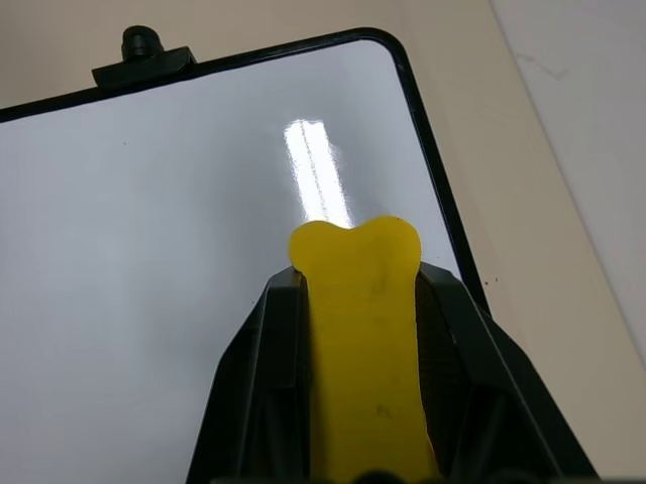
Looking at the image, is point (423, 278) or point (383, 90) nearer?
point (423, 278)

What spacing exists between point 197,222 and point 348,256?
57 millimetres

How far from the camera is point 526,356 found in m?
0.07

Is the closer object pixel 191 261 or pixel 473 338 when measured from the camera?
pixel 473 338

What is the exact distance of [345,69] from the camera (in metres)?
0.13

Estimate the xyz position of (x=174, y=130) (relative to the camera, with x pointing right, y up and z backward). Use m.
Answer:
(-0.048, 0.037, -0.131)

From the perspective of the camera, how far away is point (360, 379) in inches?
3.29

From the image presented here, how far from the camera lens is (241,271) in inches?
4.70

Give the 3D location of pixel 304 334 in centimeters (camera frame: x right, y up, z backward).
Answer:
(-0.3, -1.7, -7.6)

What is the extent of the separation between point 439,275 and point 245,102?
0.09 meters

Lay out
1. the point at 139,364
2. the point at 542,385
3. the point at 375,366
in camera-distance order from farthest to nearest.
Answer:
the point at 139,364, the point at 375,366, the point at 542,385

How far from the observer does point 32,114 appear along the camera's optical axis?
0.14m

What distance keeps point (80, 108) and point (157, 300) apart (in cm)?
7.4

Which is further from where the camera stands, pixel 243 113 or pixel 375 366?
pixel 243 113

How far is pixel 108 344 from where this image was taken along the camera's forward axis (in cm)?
11.7

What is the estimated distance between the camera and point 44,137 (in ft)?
0.44

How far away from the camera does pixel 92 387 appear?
11.4cm

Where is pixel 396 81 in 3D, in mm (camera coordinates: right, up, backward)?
(25, 53, -130)

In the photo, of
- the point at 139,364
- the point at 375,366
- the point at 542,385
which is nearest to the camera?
the point at 542,385

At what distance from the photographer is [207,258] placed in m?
0.12

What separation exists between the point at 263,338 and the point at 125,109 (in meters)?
0.11
